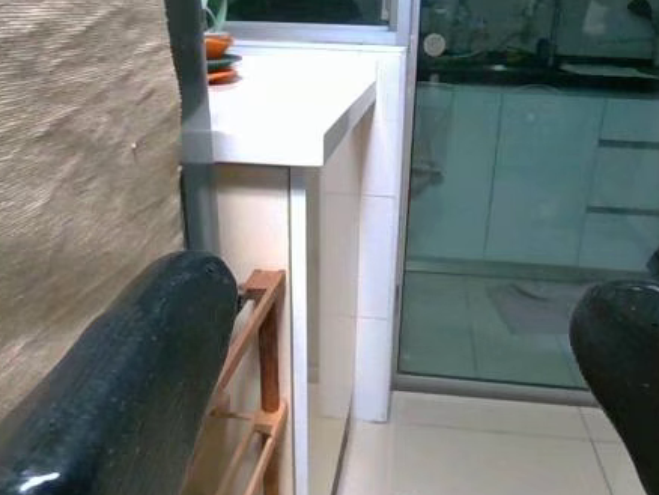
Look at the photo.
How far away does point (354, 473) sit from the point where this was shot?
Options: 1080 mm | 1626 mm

1080 mm

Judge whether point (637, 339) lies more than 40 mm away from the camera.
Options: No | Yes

Yes

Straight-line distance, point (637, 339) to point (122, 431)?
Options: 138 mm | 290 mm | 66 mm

66 mm

